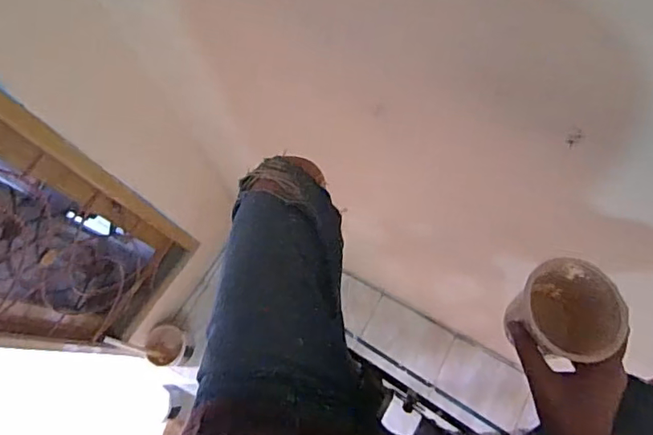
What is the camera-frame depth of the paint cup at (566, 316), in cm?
50.2
